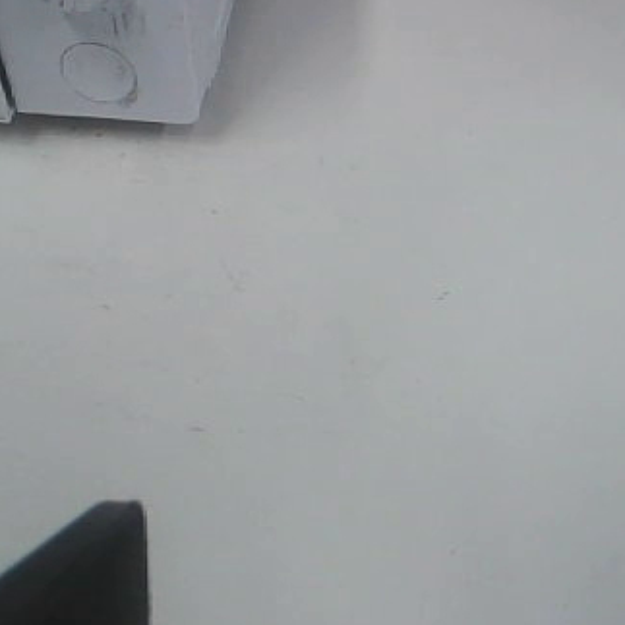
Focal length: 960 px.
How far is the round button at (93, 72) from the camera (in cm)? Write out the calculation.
Real span ≈ 3.6 cm
Edges: (62, 72), (134, 72)
Span in pixels = 134 - 62 = 72 px
Depth = focal length · real span / span in pixels = 960 · 3.6 / 72 = 48.0 cm
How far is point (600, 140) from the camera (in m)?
0.561
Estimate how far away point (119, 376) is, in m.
0.426
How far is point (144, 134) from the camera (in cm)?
52.9
